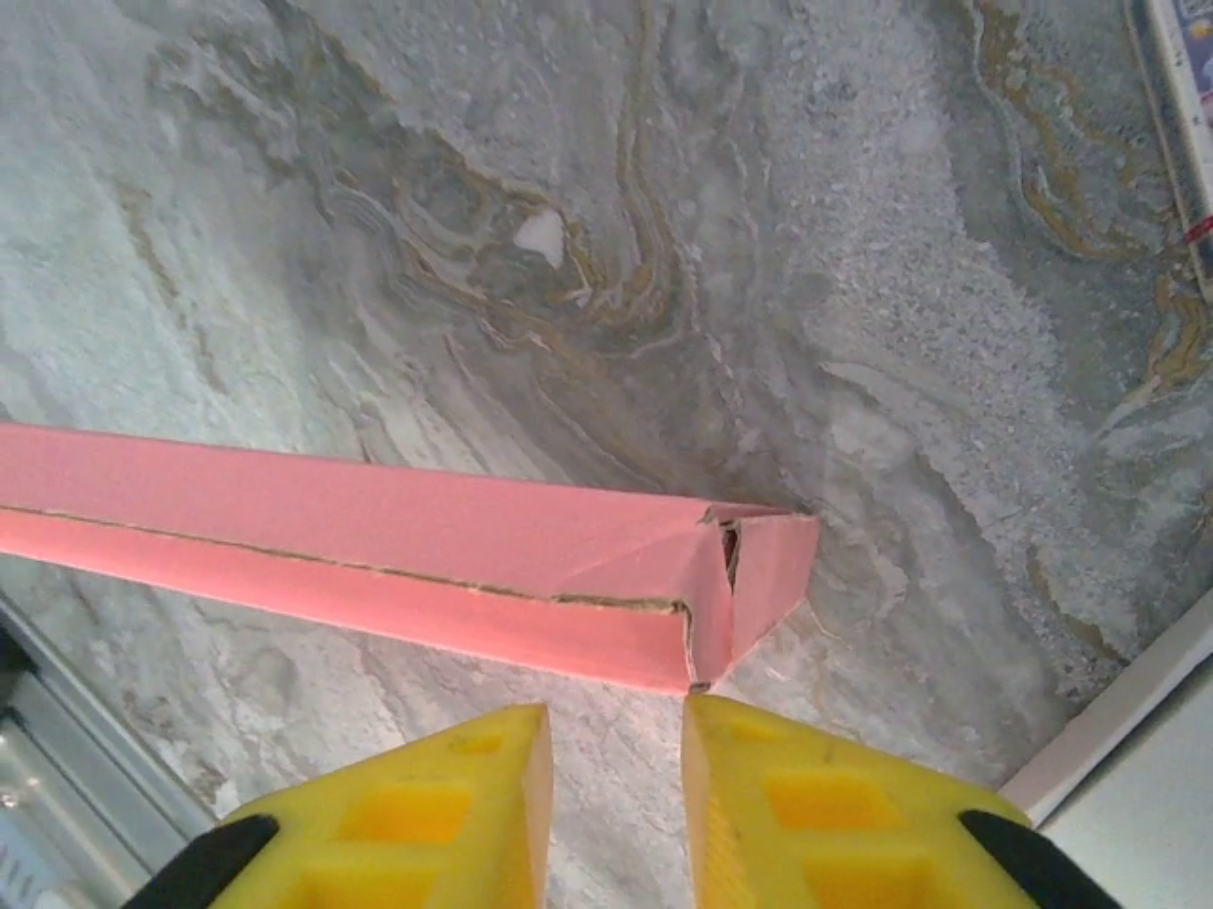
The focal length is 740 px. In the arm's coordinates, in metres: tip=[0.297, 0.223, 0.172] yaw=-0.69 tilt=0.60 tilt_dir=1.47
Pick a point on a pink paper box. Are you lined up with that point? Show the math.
Pink paper box: pixel (647, 591)
Going straight down, the gripper lands at: (787, 584)
Error right in the picture ≈ 0.002 m
Error up in the picture ≈ 0.017 m
Picture right, in the arm's axes = (cos(yaw), sin(yaw)) = (cos(-0.69), sin(-0.69)) = (0.771, -0.637)
Picture up, in the arm's axes = (-sin(yaw), cos(yaw)) = (0.637, 0.771)
Move = error right · picture right + error up · picture up = 0.002 · (0.771, -0.637) + 0.017 · (0.637, 0.771) = (0.012, 0.012) m
Goal = tip + move = (0.297, 0.223) + (0.012, 0.012) = (0.309, 0.235) m
Distance to move = √(0.012² + 0.012²) = 0.017 m
Lined up (within 0.02 m)? 0.017 < 0.02, so yes
